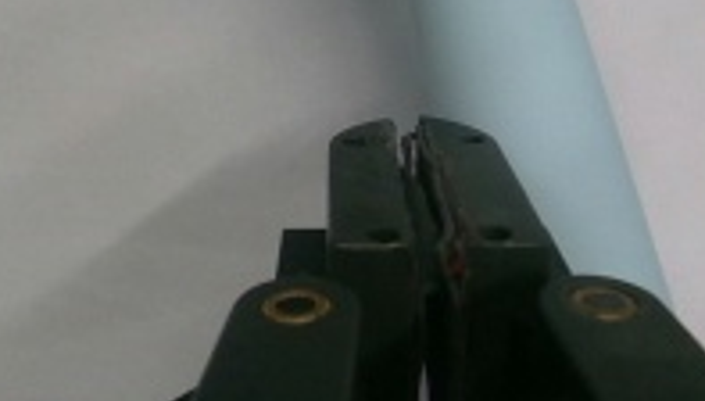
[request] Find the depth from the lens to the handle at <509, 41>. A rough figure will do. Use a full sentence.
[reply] The camera is separated from the handle at <509, 41> by 10 cm.
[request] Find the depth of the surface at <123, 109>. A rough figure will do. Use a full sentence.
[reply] The camera is separated from the surface at <123, 109> by 12 cm.
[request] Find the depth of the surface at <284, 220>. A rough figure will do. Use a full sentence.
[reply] The camera is separated from the surface at <284, 220> by 13 cm.
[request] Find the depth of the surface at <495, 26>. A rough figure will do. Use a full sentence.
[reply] The camera is separated from the surface at <495, 26> by 10 cm.
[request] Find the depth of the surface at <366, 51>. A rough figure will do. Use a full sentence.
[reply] The camera is separated from the surface at <366, 51> by 13 cm.
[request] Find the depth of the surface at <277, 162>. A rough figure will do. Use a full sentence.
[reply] The camera is separated from the surface at <277, 162> by 13 cm.
